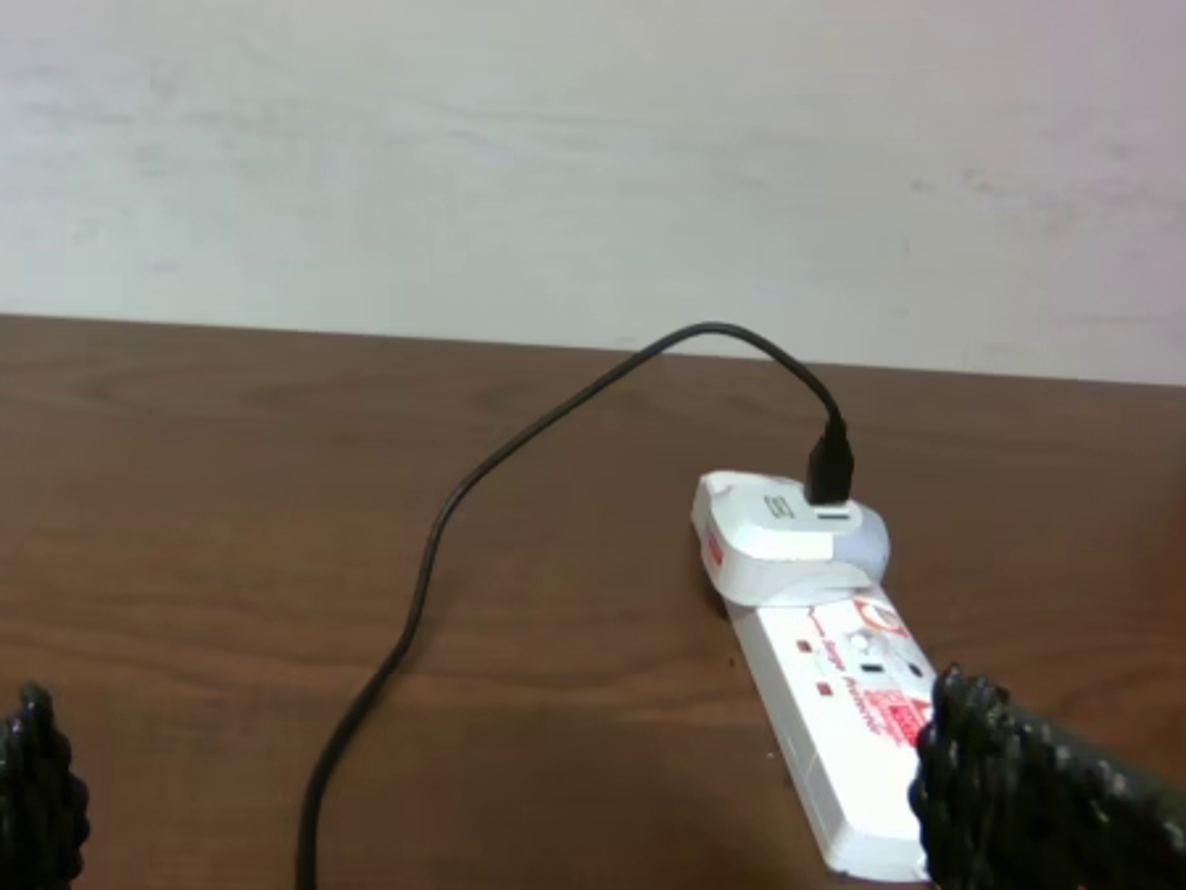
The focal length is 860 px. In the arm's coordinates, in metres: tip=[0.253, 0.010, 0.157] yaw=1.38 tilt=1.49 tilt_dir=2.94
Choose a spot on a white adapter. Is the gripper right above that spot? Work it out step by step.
White adapter: pixel (794, 556)
Where the gripper would land: below the picture
Offset right in the picture ~ 0.126 m
Offset up in the picture ~ 0.207 m
Picture right, in the arm's axes = (cos(yaw), sin(yaw)) = (cos(1.38), sin(1.38)) = (0.190, 0.982)
Picture up, in the arm's axes = (-sin(yaw), cos(yaw)) = (-0.982, 0.190)
Move = offset right * picture right + offset up * picture up = 0.126 * (0.190, 0.982) + 0.207 * (-0.982, 0.190) = (-0.179, 0.163) m
New position = tip + move = (0.253, 0.010) + (-0.179, 0.163) = (0.074, 0.173) m
Length of the move = sqrt((-0.179)**2 + 0.163**2) = 0.242 m
Lined up (within 0.02 m)? 0.242 >= 0.02, so no
